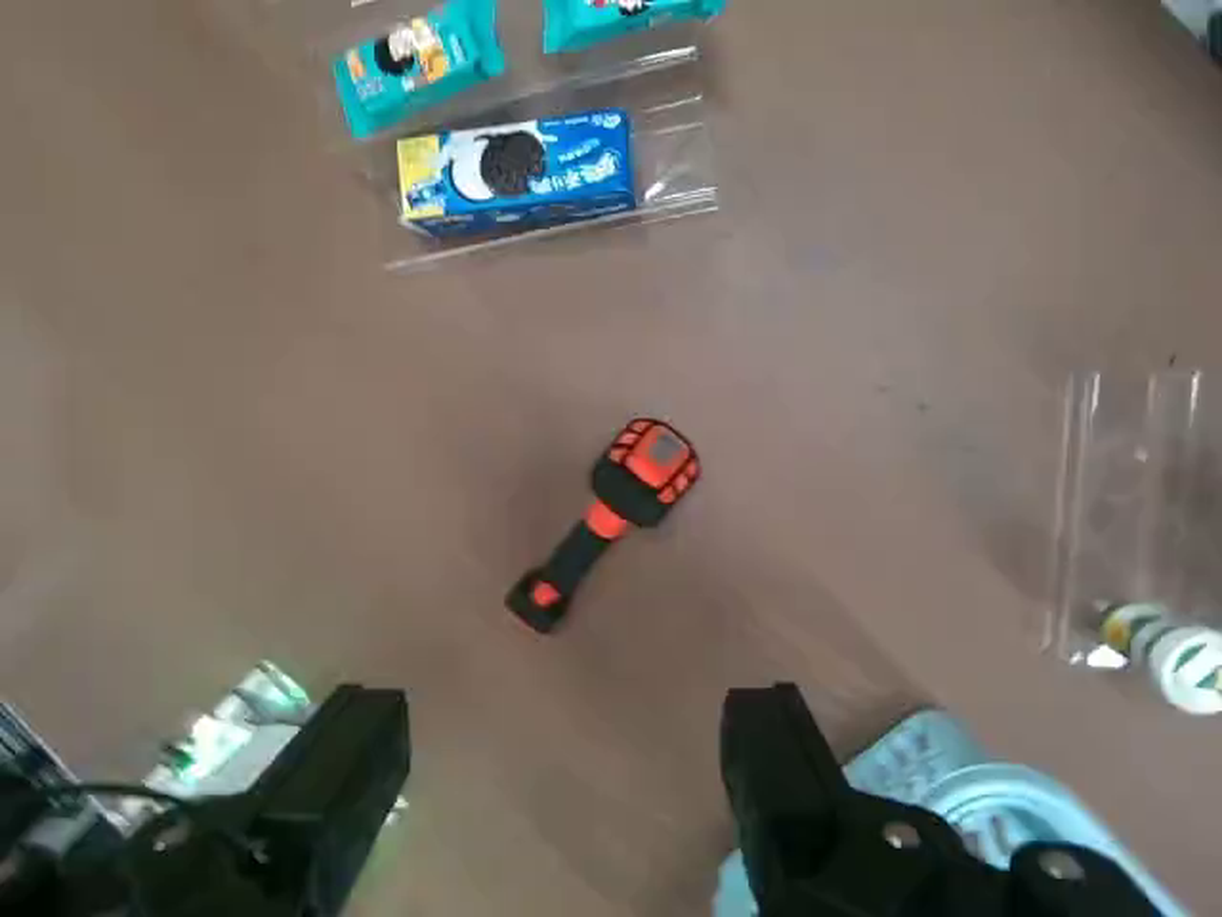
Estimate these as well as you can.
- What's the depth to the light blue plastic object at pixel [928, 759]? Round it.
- The camera is 60 cm from the light blue plastic object at pixel [928, 759].
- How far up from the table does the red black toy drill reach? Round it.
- It's 9 cm tall.
